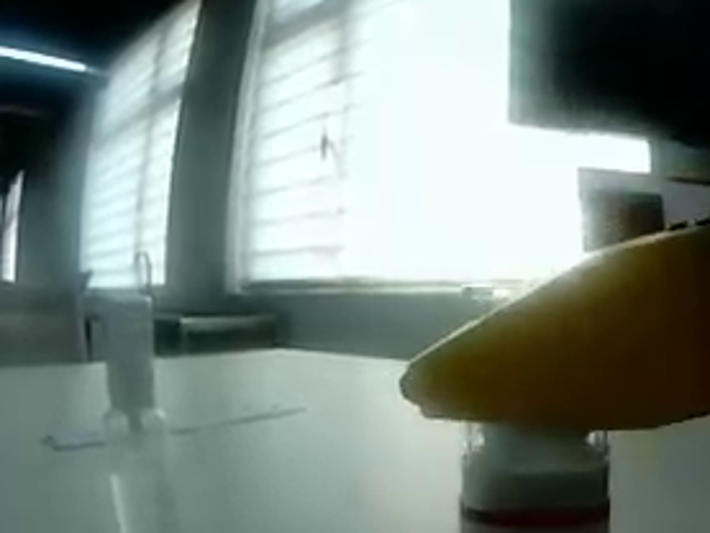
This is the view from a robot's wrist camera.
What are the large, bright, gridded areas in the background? They are windows with daylight shining through them.
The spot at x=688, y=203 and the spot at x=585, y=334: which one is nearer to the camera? the spot at x=585, y=334
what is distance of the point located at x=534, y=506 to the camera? ~3.2in
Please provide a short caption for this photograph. A white tabletop beside bright windows
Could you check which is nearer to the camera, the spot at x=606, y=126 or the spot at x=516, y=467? the spot at x=516, y=467
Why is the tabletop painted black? It is not black; it is white.
